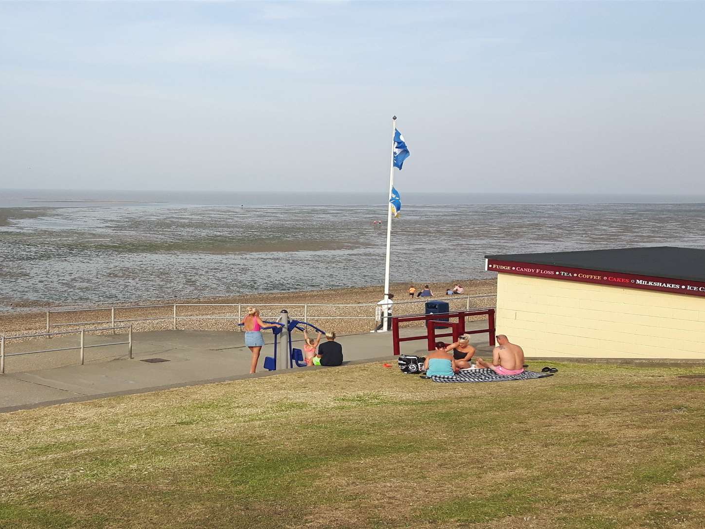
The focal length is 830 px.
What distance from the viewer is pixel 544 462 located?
26.1 feet

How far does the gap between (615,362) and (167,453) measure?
9037 millimetres

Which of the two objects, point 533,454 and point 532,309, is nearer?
point 533,454

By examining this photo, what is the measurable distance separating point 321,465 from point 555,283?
1038 cm

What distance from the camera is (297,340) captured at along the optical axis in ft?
68.7

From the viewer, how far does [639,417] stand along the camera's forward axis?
962 cm

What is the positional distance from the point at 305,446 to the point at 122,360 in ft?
30.8

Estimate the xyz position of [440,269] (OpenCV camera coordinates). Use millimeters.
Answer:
(5968, 317, 56448)

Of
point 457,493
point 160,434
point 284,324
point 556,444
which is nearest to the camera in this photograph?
point 457,493

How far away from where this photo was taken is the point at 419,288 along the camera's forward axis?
43926 millimetres

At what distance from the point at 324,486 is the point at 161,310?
92.6 feet

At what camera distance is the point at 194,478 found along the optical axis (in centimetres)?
812

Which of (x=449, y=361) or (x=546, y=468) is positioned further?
(x=449, y=361)

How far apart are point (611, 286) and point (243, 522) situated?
1165 cm

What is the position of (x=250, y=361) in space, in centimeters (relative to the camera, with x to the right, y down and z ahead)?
(-222, 210, 1804)

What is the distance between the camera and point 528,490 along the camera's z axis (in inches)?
282

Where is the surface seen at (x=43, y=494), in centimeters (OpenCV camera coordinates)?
(-286, 213, 764)

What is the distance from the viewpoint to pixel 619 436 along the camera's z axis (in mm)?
8747

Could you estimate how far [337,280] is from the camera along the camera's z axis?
160 feet

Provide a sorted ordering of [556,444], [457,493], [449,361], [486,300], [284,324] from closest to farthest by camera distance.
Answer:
[457,493]
[556,444]
[449,361]
[284,324]
[486,300]

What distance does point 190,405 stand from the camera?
472 inches

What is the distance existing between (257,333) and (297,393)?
3.45 m

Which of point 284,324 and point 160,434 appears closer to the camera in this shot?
point 160,434
